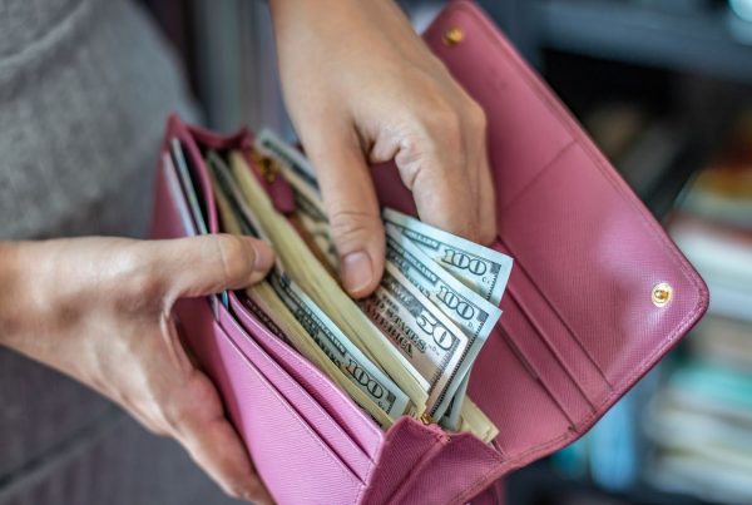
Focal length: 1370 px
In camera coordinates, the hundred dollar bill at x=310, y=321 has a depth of 0.601 m.
